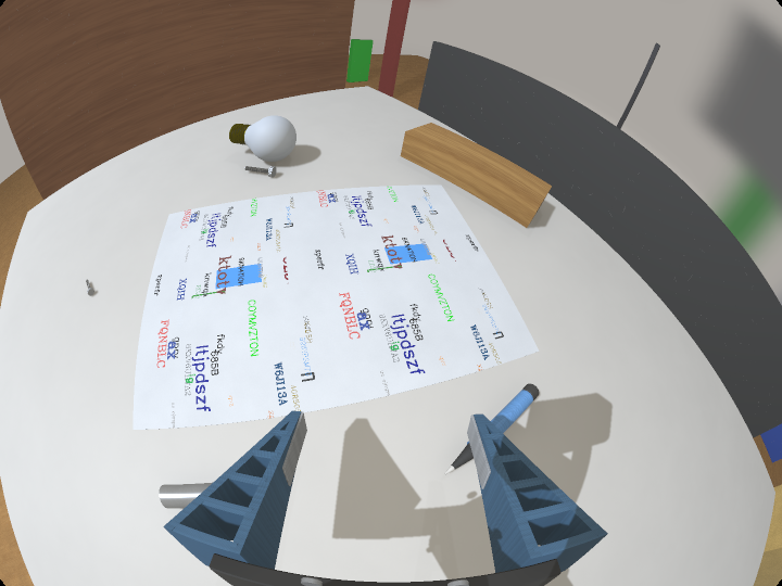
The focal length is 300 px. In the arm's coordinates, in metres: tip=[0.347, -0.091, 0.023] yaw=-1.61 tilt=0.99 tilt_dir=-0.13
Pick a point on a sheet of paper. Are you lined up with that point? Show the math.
Sheet of paper: pixel (316, 306)
Going straight down, the gripper lands at: (377, 438)
Gap right in the picture: about -0.045 m
Gap up in the picture: about 0.088 m
Picture right, in the arm's axes = (cos(yaw), sin(yaw)) = (cos(-1.61), sin(-1.61)) = (-0.039, -0.999)
Picture up, in the arm's axes = (-sin(yaw), cos(yaw)) = (0.999, -0.039)
Move = gap right * picture right + gap up * picture up = -0.045 * (-0.039, -0.999) + 0.088 * (0.999, -0.039) = (0.090, 0.042) m
Goal = tip + move = (0.347, -0.091) + (0.090, 0.042) = (0.437, -0.049) m
Distance to move = sqrt(0.090^2 + 0.042^2) = 0.099 m
Lined up (within 0.02 m)? 0.099 >= 0.02, so no
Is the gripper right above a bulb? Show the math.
Bulb: pixel (266, 137)
Going straight down, the gripper lands at: (377, 438)
Gap right in the picture: about -0.132 m
Gap up in the picture: about 0.262 m
Picture right, in the arm's axes = (cos(yaw), sin(yaw)) = (cos(-1.61), sin(-1.61)) = (-0.039, -0.999)
Picture up, in the arm's axes = (-sin(yaw), cos(yaw)) = (0.999, -0.039)
Move = gap right * picture right + gap up * picture up = -0.132 * (-0.039, -0.999) + 0.262 * (0.999, -0.039) = (0.267, 0.122) m
Goal = tip + move = (0.347, -0.091) + (0.267, 0.122) = (0.614, 0.031) m
Distance to move = sqrt(0.267^2 + 0.122^2) = 0.294 m
Lined up (within 0.02 m)? 0.294 >= 0.02, so no
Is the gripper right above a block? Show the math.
Block: pixel (476, 170)
Going straight down, the gripper lands at: (377, 438)
Gap right in the picture: about 0.095 m
Gap up in the picture: about 0.260 m
Picture right, in the arm's axes = (cos(yaw), sin(yaw)) = (cos(-1.61), sin(-1.61)) = (-0.039, -0.999)
Picture up, in the arm's axes = (-sin(yaw), cos(yaw)) = (0.999, -0.039)
Move = gap right * picture right + gap up * picture up = 0.095 * (-0.039, -0.999) + 0.260 * (0.999, -0.039) = (0.256, -0.105) m
Goal = tip + move = (0.347, -0.091) + (0.256, -0.105) = (0.603, -0.196) m
Distance to move = sqrt(0.256^2 + (-0.105)^2) = 0.277 m
Lined up (within 0.02 m)? 0.277 >= 0.02, so no
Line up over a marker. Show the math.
Marker: pixel (502, 420)
Going straight down, the gripper lands at: (377, 438)
Gap right in the picture: about 0.076 m
Gap up in the picture: about 0.009 m
Picture right, in the arm's axes = (cos(yaw), sin(yaw)) = (cos(-1.61), sin(-1.61)) = (-0.039, -0.999)
Picture up, in the arm's axes = (-sin(yaw), cos(yaw)) = (0.999, -0.039)
Move = gap right * picture right + gap up * picture up = 0.076 * (-0.039, -0.999) + 0.009 * (0.999, -0.039) = (0.006, -0.076) m
Goal = tip + move = (0.347, -0.091) + (0.006, -0.076) = (0.353, -0.167) m
Distance to move = sqrt(0.006^2 + (-0.076)^2) = 0.076 m
Already lined up (within 0.02 m)? 0.076 >= 0.02, so no
